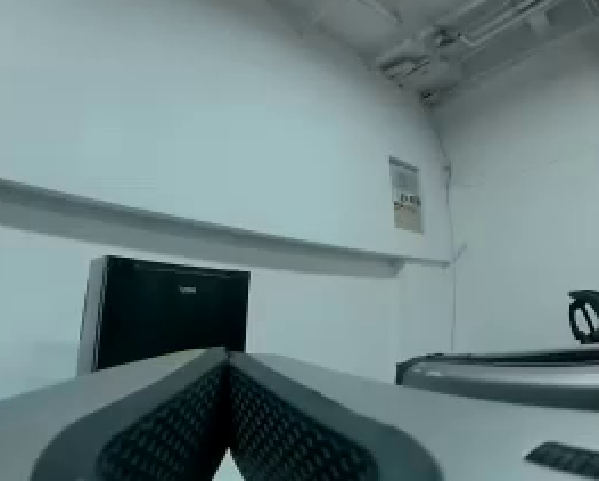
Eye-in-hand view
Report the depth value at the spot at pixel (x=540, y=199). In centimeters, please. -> It's about 248.6 cm away.
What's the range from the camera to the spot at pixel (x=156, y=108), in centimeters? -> Roughly 135.1 cm.
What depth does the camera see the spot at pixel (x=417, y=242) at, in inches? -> Approximately 102.9 in.
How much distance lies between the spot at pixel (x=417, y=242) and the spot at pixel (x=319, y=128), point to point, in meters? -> Looks like 1.175 m.
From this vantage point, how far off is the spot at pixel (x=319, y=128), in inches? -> About 81.0 in.
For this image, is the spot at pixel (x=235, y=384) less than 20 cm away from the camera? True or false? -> True
